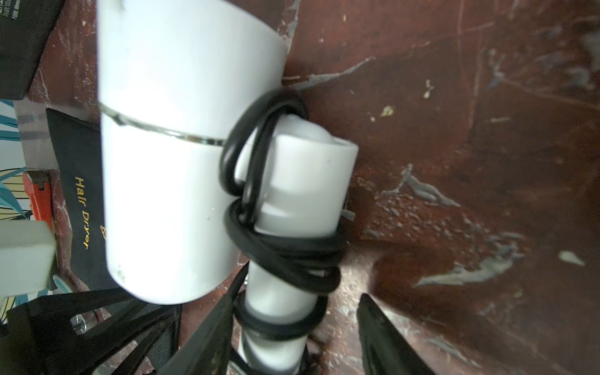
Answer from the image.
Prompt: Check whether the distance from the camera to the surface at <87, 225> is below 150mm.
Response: No.

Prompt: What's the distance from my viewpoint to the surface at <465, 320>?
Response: 86mm.

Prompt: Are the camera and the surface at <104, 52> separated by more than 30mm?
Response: Yes.

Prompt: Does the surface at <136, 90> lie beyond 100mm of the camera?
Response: No.

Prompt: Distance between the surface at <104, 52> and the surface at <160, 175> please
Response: 41mm.

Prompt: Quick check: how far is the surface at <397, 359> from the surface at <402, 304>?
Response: 41mm.

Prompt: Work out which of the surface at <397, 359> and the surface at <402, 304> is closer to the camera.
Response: The surface at <397, 359>.

